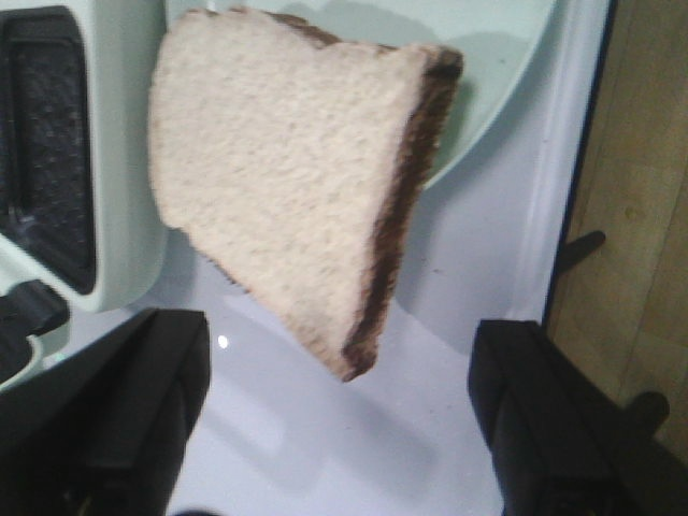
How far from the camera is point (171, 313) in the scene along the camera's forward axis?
108 mm

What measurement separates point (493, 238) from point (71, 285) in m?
0.221

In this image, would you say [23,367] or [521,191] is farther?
[23,367]

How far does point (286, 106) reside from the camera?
177mm

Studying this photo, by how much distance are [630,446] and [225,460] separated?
0.951 ft

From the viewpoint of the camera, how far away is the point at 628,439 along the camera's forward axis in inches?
2.97

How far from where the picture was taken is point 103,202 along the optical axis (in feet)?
0.805

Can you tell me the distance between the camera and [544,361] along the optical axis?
3.71 inches

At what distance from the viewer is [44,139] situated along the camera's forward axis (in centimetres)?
28.7

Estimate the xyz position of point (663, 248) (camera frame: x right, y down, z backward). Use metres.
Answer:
(0.490, 0.022, -0.818)

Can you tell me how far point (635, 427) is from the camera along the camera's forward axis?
78 millimetres

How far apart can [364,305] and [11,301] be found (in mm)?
227

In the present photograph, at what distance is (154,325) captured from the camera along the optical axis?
0.338 feet

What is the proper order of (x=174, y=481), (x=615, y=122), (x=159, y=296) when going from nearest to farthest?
(x=174, y=481)
(x=159, y=296)
(x=615, y=122)

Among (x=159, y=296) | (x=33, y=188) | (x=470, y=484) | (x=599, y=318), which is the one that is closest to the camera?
(x=470, y=484)

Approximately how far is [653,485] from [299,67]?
0.145 metres

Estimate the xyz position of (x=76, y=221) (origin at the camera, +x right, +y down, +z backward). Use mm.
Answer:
(-139, -6, -275)

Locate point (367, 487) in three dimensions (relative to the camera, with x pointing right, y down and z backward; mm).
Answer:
(10, 113, -237)

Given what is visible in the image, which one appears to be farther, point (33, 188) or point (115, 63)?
point (33, 188)

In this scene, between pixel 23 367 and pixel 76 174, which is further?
pixel 76 174

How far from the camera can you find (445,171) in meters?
0.173

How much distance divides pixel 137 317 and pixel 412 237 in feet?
0.383

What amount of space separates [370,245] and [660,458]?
0.099m
